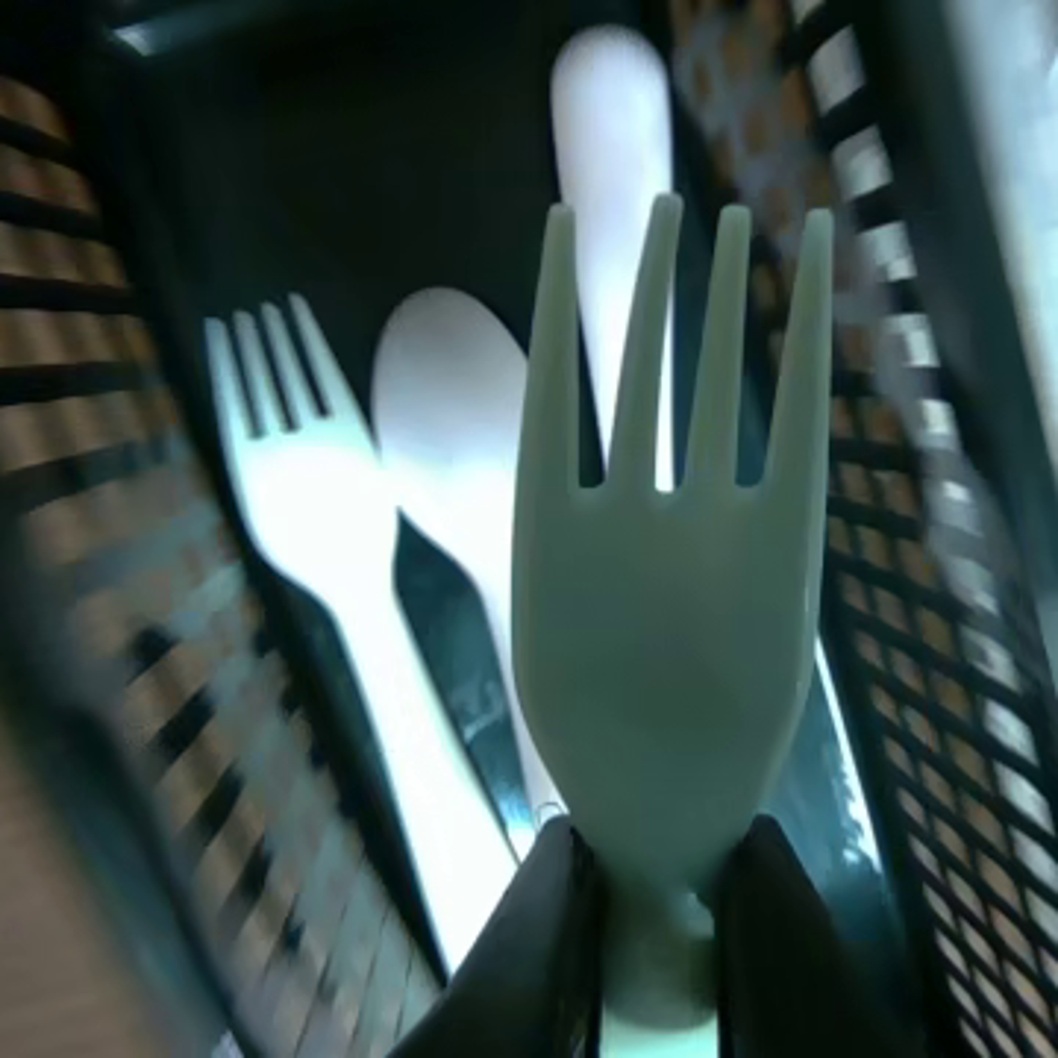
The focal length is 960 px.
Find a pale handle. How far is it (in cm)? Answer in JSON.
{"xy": [454, 833], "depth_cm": 19.5}
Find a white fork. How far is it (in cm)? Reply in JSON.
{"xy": [304, 468], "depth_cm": 17.7}
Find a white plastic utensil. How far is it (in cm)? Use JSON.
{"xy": [448, 365], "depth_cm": 17.9}
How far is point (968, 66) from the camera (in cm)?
10.8
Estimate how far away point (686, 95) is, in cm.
17.3
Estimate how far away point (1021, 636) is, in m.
0.13
